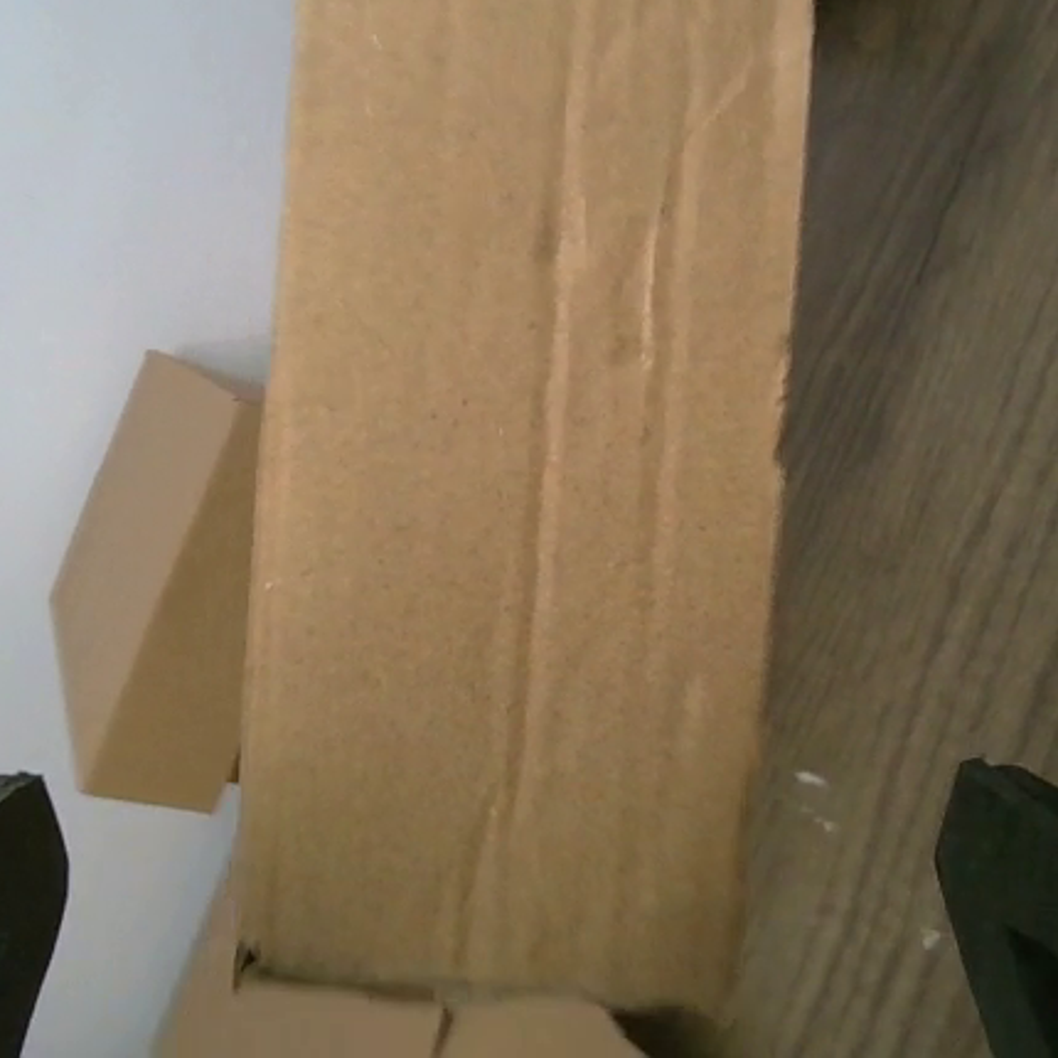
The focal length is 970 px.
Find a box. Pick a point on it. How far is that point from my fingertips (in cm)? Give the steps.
Where the fingertips would meet: pixel (503, 827), depth ≈ 9.5 cm
Box: pixel (525, 444), depth ≈ 9.0 cm
Ahead = object depth - fingertip depth = 9.0 - 9.5 = -0.5 cm
Right of the fingertips ≈ 0.2 cm
Down from the fingertips ≈ -3.8 cm
Straight-line distance = sqrt(ahead^2 + right^2 + down^2) = sqrt((-0.5)^2 + 0.2^2 + (-3.8)^2) = 3.8 cm
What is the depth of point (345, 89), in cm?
9.0
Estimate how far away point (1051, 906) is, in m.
0.077
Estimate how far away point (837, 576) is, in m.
0.355
